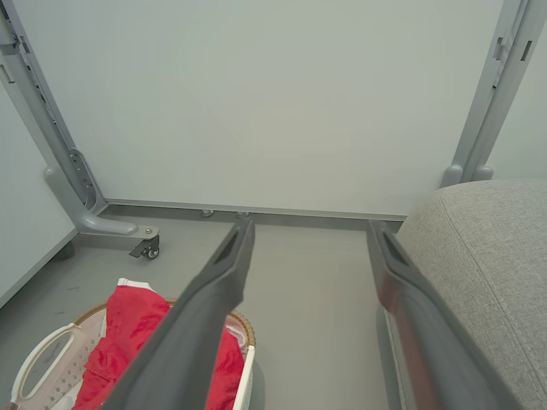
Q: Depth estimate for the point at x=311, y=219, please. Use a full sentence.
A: The camera sees the point at x=311, y=219 at a depth of 84.9 cm.
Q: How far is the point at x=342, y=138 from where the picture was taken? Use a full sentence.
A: The estimated depth of the point at x=342, y=138 from the camera is 62.9 cm.
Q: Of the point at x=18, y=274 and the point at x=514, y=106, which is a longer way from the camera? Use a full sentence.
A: Comparing the point at x=514, y=106 and the point at x=18, y=274, the more distant object is the point at x=18, y=274.
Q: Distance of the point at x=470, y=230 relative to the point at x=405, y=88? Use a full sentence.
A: The estimated distance from the point at x=470, y=230 to the point at x=405, y=88 is 36.5 cm.
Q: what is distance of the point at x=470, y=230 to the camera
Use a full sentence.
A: The estimated depth of the point at x=470, y=230 from the camera is 29.9 cm.
